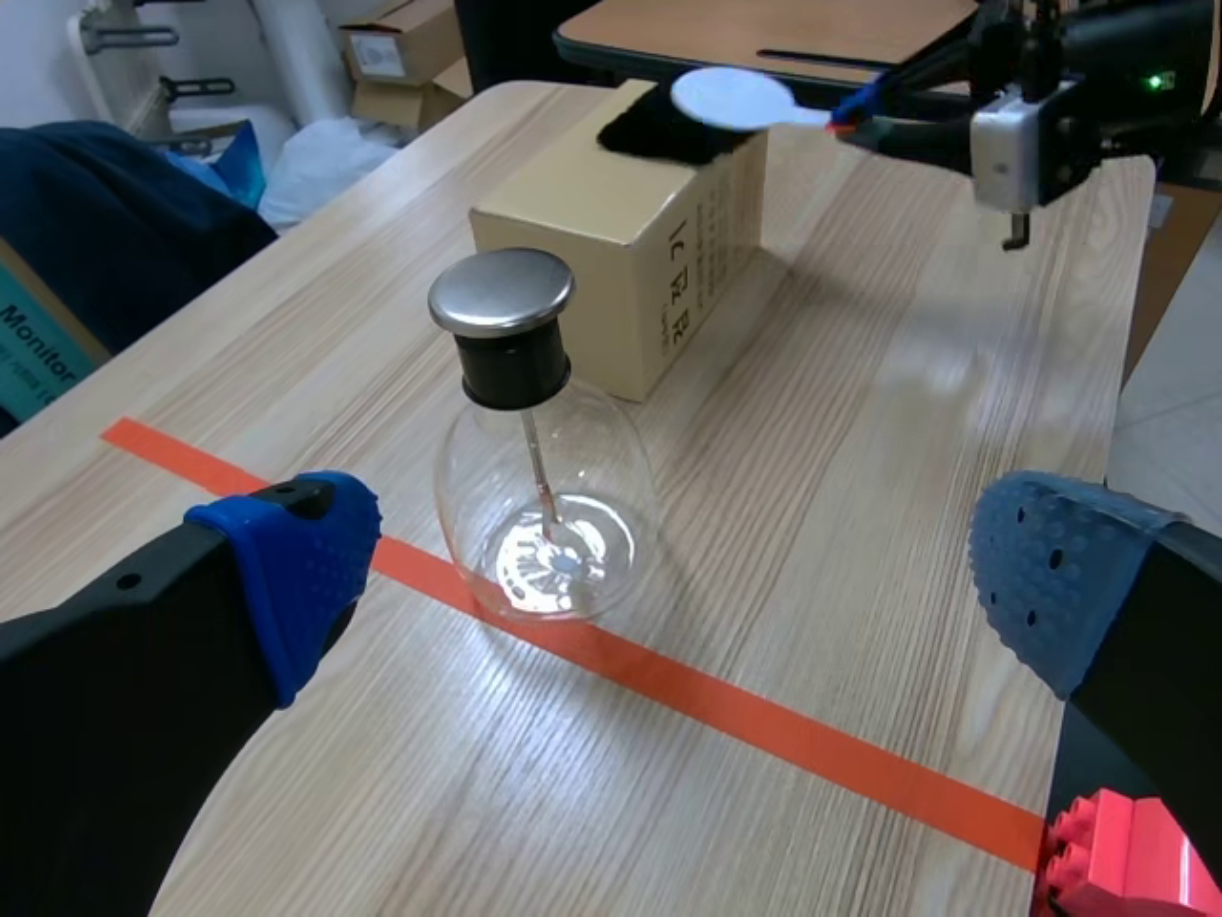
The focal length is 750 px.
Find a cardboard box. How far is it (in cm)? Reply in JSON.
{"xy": [629, 191], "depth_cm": 38.0}
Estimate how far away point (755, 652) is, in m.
0.321
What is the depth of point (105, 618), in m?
0.066
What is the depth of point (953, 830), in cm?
26.6
